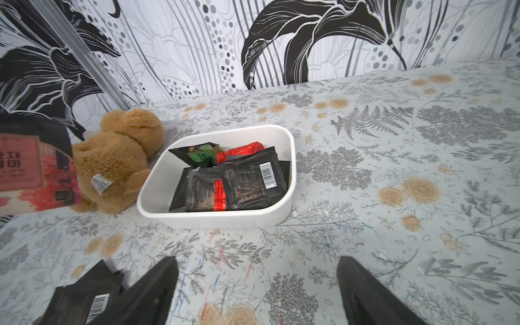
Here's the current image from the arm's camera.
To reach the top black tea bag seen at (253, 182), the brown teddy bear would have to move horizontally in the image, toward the right.
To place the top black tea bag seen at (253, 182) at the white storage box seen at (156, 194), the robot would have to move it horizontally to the left in the image.
